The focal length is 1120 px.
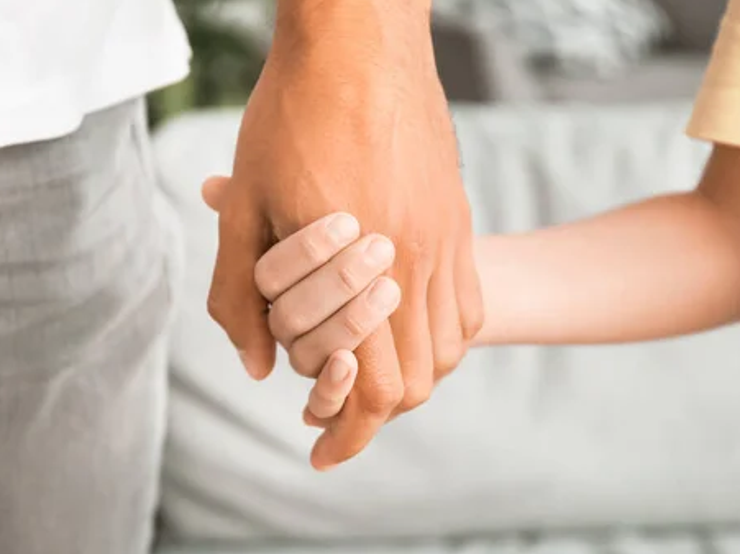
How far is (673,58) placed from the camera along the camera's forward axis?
301 centimetres

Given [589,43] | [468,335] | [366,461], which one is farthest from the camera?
[589,43]

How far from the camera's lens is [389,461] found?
1238mm

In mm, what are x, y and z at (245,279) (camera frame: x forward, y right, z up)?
(635, -70, -1)

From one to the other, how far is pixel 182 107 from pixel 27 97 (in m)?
1.71

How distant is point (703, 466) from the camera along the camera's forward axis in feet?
4.09

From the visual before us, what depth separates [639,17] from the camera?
2.94m

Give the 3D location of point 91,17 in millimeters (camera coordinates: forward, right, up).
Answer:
(688, -170, 159)

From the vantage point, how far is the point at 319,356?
2.05ft

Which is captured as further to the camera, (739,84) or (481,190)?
(481,190)

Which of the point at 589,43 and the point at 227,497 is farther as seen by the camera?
the point at 589,43

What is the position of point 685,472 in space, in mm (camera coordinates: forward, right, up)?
(1245, 351, -218)

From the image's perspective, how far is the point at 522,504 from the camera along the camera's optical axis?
1.25m

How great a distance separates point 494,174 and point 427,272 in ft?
2.52

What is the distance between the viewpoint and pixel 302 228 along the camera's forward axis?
1.96 feet

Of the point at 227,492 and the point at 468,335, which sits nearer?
the point at 468,335

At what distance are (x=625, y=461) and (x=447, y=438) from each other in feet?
0.66

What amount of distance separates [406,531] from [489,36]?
1398mm

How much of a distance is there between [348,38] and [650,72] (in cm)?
237

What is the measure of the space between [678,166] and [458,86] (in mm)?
1059

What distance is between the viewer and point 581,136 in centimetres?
140

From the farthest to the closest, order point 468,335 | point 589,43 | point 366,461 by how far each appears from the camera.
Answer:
point 589,43 > point 366,461 > point 468,335

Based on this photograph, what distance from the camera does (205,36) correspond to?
2.43 metres
